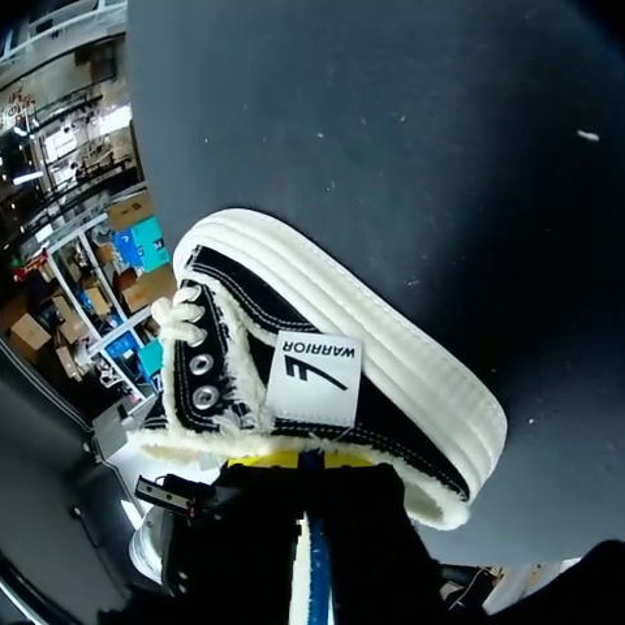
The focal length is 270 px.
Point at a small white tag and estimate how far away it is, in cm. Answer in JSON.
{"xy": [317, 367], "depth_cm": 9.9}
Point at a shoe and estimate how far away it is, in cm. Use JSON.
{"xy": [255, 280], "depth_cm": 13.1}
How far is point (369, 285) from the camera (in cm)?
12.6
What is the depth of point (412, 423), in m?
0.09
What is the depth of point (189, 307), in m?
0.14
